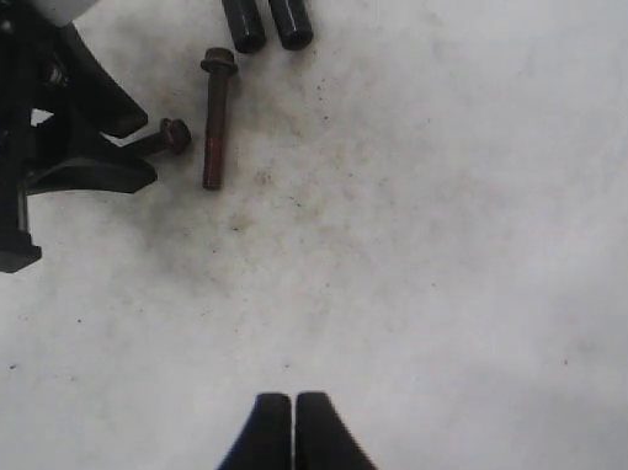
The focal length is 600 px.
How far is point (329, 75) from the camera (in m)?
0.322
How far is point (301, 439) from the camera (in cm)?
9.6
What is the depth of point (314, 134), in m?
0.320
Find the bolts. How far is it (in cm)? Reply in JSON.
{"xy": [216, 117], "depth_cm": 32.2}
